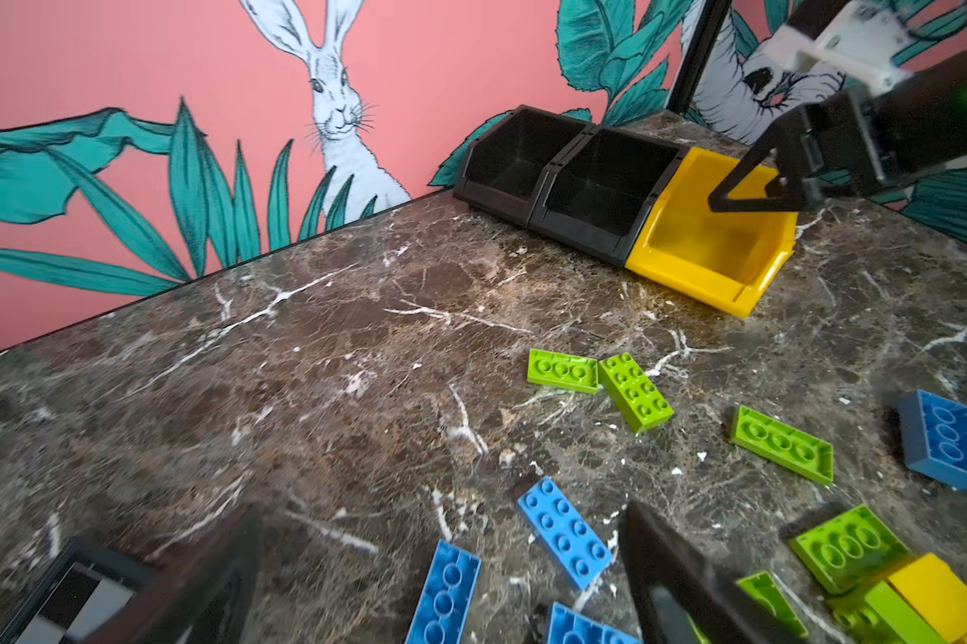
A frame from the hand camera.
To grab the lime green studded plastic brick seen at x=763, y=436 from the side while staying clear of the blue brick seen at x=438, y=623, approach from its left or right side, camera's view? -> right
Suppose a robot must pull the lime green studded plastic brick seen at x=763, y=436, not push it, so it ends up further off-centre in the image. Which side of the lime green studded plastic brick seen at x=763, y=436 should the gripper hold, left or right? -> right
